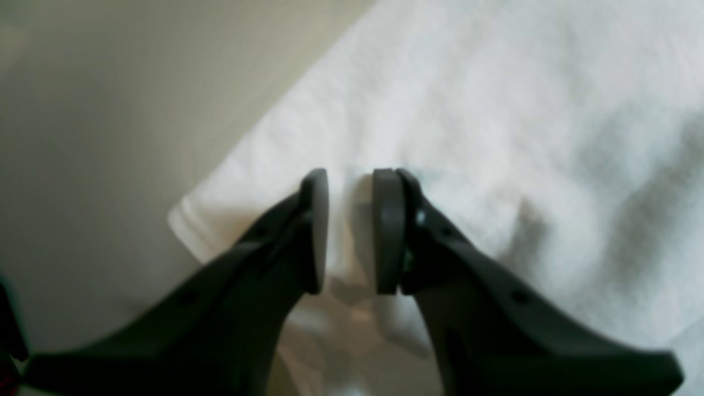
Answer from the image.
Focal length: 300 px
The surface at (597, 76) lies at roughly 11 cm from the camera.
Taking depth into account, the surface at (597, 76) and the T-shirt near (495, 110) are 3 cm apart.
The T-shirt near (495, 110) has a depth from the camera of 12 cm.
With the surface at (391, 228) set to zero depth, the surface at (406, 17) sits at 3 cm.
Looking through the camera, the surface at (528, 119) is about 12 cm away.
